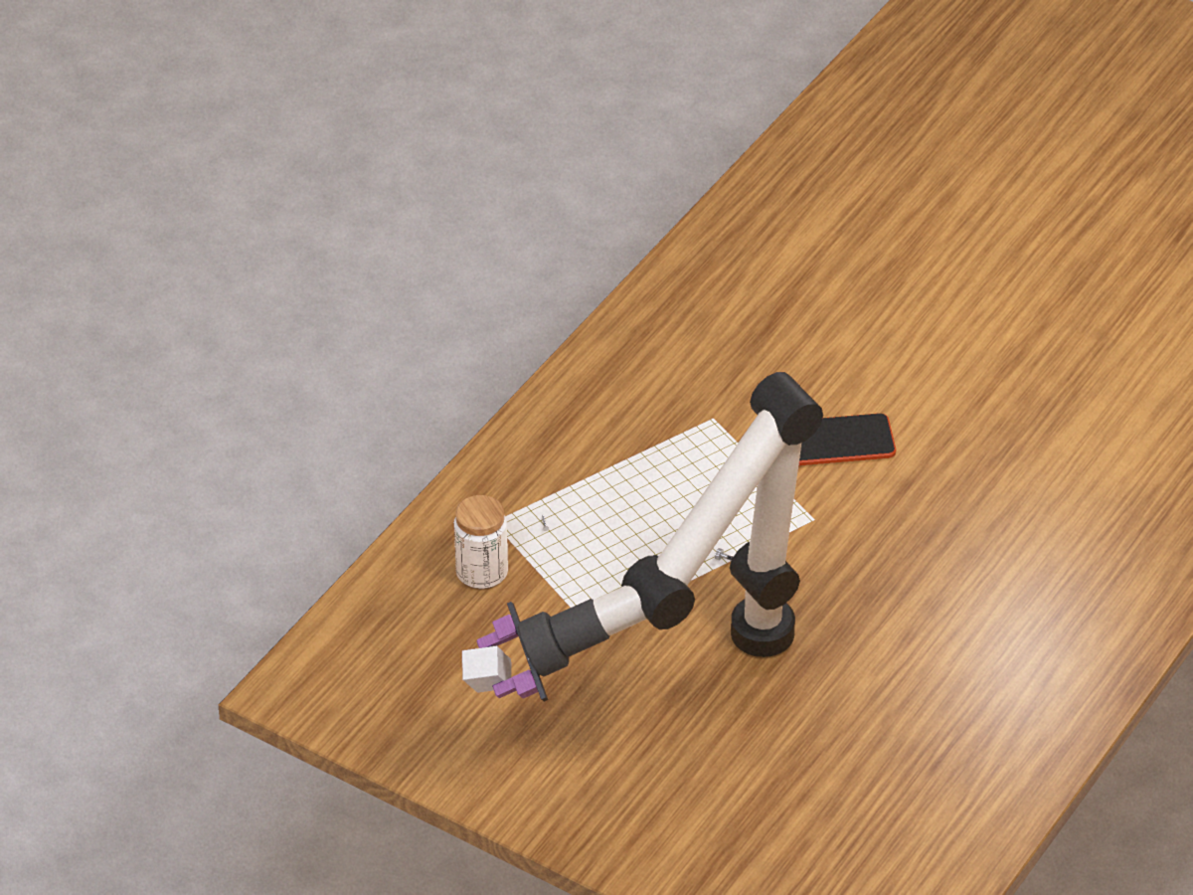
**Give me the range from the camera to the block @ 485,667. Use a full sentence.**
Relative to the camera, the block @ 485,667 sits at a depth of 4.5 m.

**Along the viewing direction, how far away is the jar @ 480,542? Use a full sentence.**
The depth at the jar @ 480,542 is 4.8 m.

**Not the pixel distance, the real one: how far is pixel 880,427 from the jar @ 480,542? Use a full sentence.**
distance from pixel 880,427 to the jar @ 480,542 is roughly 0.6 m

